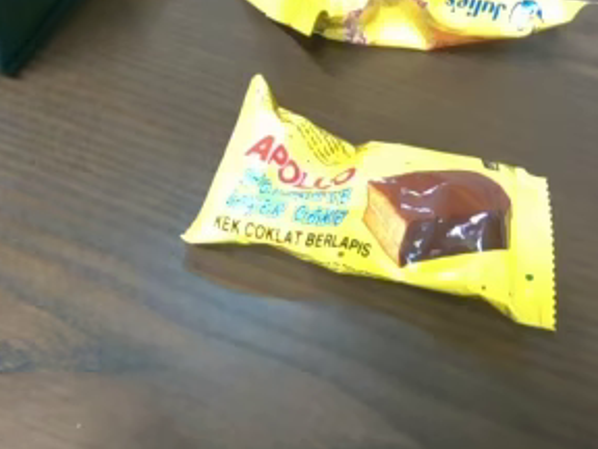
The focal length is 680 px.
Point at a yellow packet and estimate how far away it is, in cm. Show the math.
Position in the image: (430, 219)
Endpoints: (223, 158), (550, 238)
Apparent span = √((550 - 223)² + (238 - 158)²) = 337 px
Physical span ≈ 10.2 cm
Depth = focal length × physical span / apparent span = 680 × 10.2 / 337 = 20.6 cm
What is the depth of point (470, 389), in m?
0.199
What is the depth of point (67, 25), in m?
0.244
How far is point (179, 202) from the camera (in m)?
0.215
